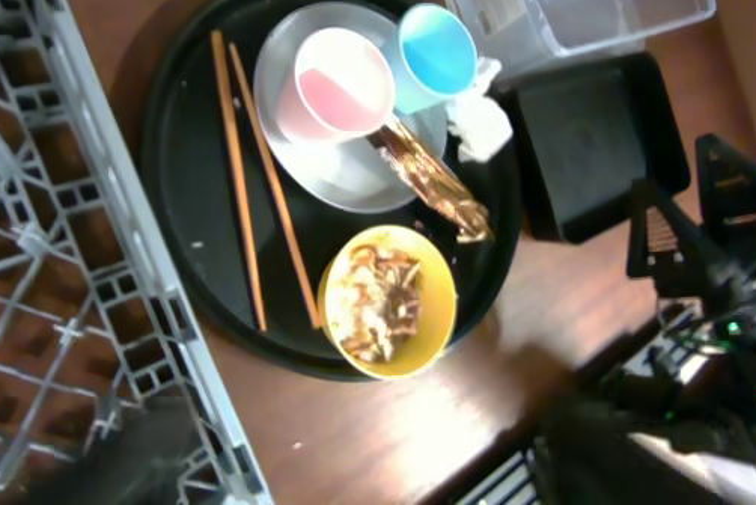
Of the pink cup at [335, 106] and the blue cup at [429, 50], the object closer to the gripper's fingertips is the pink cup.
The correct sideways move for the gripper to line up with the small yellow bowl at [422, 347] is to the right.
the on-screen vertical direction for getting the round black tray at [184, 168] to the blue cup at [429, 50] is up
To place the pink cup at [335, 106] at the round black tray at [184, 168], the robot would have to move it horizontally to the left in the image.
Considering only the image's vertical axis, the way the pink cup at [335, 106] lies from the small yellow bowl at [422, 347] is up.
